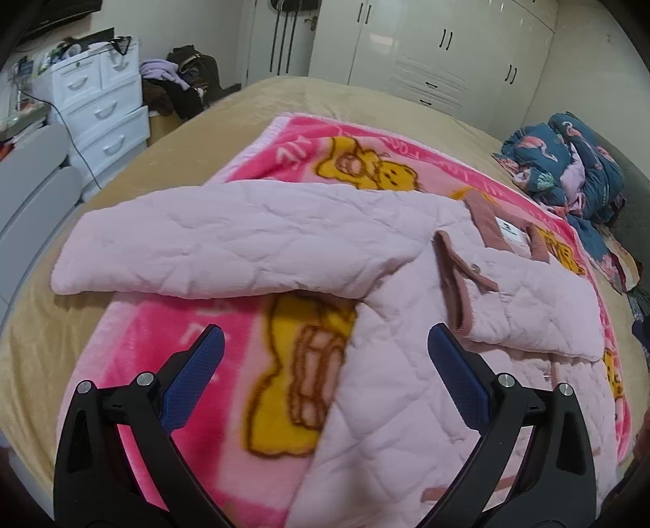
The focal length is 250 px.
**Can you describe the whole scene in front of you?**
A pale pink quilted jacket with brownish trim lies on a bright pink blanket with yellow cartoon figures, spread over a tan bed. White cabinets and drawers stand in the background, with bundled fabric to the right and clothes piled near the drawers. My two dark gripper fingers with blue pads reach in from the bottom of the view.

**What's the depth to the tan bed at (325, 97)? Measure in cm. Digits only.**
89.3

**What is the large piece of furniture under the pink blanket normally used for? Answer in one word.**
Sleeping

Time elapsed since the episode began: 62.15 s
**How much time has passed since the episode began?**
62.15 seconds have passed since the episode began.

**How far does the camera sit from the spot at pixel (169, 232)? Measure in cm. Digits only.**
22.9

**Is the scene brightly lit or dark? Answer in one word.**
Bright

